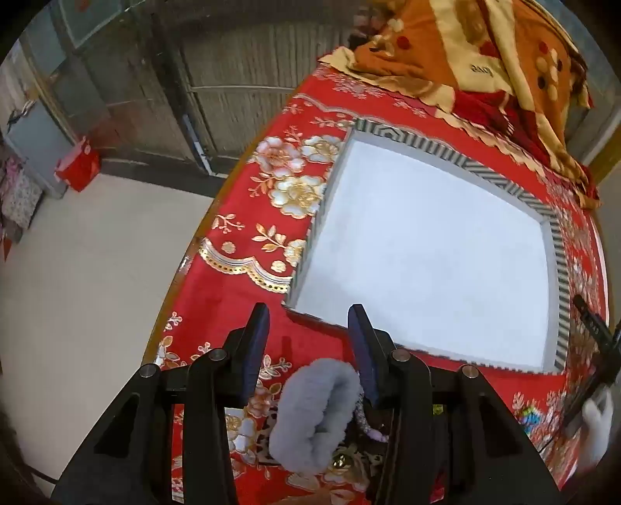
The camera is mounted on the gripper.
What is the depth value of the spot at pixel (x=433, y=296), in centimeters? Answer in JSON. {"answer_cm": 19.8}
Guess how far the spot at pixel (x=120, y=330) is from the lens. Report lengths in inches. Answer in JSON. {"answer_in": 38.0}
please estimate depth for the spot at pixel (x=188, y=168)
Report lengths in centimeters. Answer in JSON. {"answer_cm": 127.1}
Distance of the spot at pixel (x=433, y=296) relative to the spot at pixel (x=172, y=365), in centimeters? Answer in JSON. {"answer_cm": 24.4}
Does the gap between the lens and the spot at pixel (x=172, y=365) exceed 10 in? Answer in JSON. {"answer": false}
